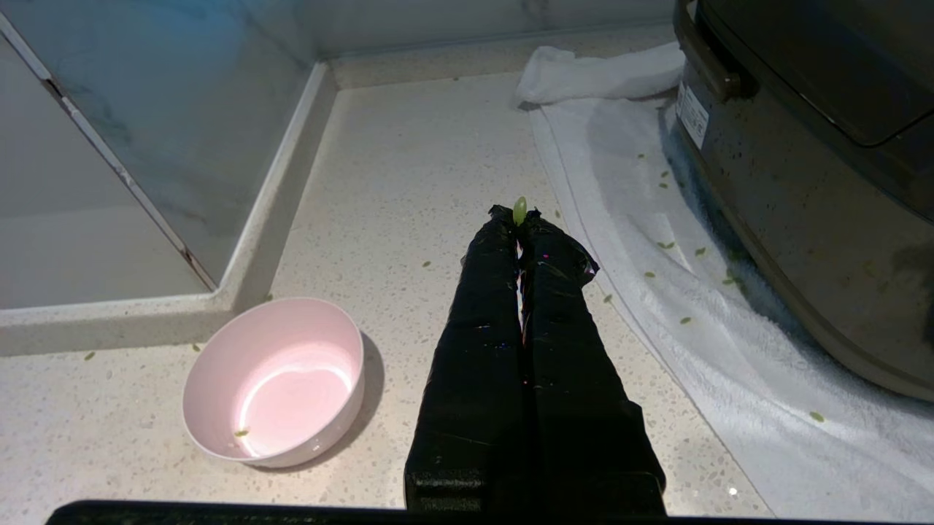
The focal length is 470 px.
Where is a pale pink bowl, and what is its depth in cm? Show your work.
Position in the image: (273, 387)
Edges: (273, 301), (273, 467)
Size in the image = 467 - 301 = 166 px
Actual size ≈ 11.7 cm
Depth = focal length · actual size / size in the image = 470 · 11.7 / 166 = 33.1 cm
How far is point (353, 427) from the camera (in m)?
0.32
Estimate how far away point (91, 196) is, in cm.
29.4
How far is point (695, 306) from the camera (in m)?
0.35
